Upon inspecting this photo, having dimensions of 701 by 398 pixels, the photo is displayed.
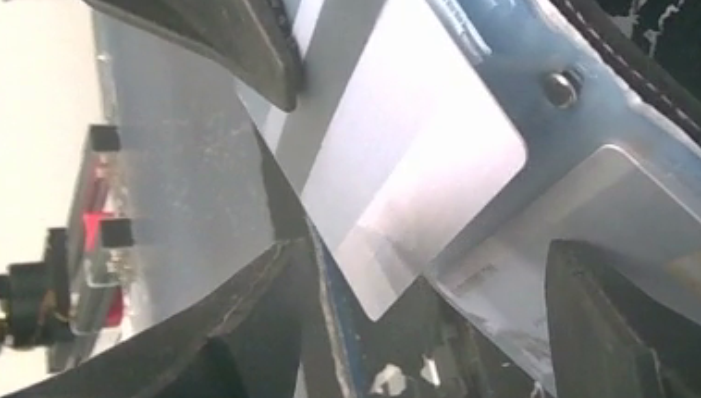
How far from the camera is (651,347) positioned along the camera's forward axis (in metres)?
0.082

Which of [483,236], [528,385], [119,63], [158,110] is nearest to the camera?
[483,236]

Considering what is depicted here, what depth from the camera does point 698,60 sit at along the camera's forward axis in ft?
0.582

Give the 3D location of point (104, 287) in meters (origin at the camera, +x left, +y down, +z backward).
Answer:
(0.262, 0.094, -0.906)

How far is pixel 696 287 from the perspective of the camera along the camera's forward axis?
0.404ft

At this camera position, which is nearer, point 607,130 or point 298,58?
point 607,130

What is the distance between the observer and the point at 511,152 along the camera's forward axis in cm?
11.7

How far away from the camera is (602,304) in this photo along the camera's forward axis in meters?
0.100

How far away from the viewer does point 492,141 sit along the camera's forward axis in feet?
0.395

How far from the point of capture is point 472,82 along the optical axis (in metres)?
0.119

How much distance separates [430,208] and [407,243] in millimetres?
13

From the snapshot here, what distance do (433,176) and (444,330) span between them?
0.168m

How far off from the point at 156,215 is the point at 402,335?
43.7 centimetres

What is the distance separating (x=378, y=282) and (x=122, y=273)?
2.346 feet

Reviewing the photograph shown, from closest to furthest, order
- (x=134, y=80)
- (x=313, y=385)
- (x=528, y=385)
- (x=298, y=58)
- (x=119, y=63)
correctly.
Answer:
(x=298, y=58), (x=528, y=385), (x=313, y=385), (x=134, y=80), (x=119, y=63)

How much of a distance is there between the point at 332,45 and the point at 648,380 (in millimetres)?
92

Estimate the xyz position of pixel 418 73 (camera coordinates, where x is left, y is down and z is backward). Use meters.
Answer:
(-0.011, -0.021, -0.130)

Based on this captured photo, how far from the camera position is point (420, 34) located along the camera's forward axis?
0.409 feet

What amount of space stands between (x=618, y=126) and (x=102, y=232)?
765mm

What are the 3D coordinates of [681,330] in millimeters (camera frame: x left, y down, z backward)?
(-38, 15, -88)

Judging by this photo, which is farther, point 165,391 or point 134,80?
point 134,80

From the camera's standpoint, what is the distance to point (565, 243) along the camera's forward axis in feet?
0.429

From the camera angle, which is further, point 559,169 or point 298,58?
point 298,58
